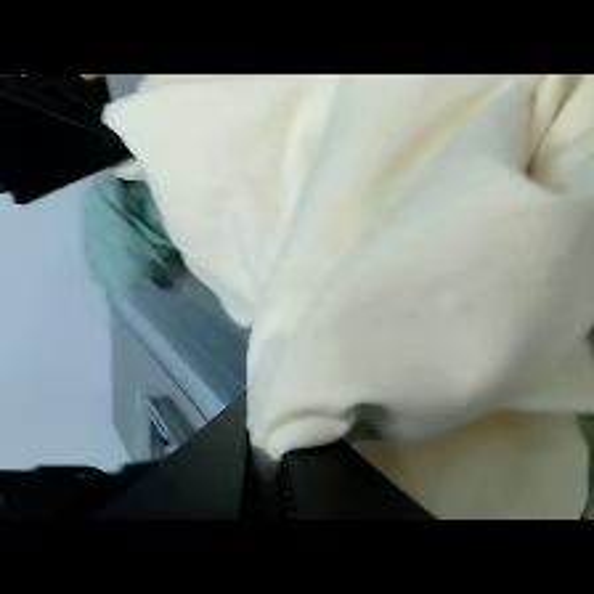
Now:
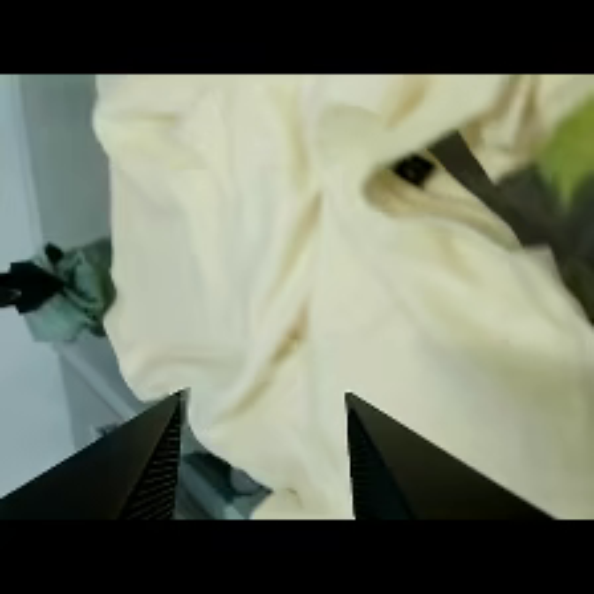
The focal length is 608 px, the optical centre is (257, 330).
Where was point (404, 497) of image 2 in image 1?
on the gripper
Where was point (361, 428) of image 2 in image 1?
on the gripper
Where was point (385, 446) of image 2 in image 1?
on the gripper
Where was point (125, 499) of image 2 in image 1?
on the gripper
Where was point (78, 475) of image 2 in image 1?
on the gripper
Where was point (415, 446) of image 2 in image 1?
on the gripper
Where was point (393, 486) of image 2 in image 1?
on the gripper
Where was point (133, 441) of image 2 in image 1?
on the gripper
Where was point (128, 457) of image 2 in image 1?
on the gripper
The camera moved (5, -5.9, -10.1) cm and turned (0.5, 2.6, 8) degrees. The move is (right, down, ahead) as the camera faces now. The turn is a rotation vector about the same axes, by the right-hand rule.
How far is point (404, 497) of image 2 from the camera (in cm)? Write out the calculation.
In image 1: it moves with the camera, so can't triangulate
Depth by eye ≈ 11.3 cm
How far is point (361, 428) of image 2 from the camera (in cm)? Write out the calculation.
In image 1: it moves with the camera, so can't triangulate
Depth by eye ≈ 14.2 cm
